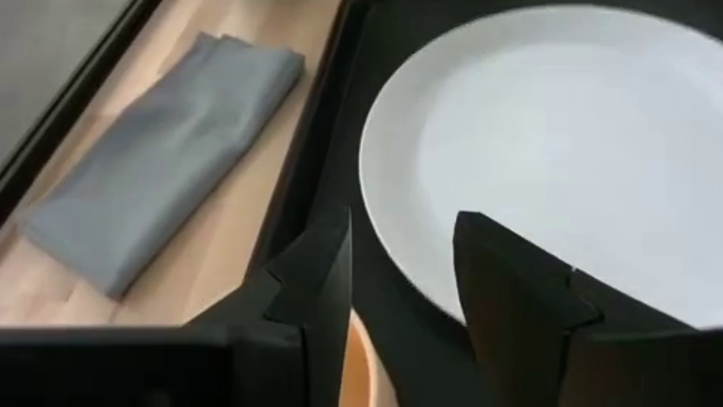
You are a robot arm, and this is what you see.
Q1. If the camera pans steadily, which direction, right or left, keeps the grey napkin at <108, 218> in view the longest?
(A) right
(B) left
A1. (B) left

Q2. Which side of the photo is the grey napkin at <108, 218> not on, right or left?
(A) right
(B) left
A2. (A) right

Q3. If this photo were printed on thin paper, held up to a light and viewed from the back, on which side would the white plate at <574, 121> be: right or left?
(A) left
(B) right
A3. (A) left

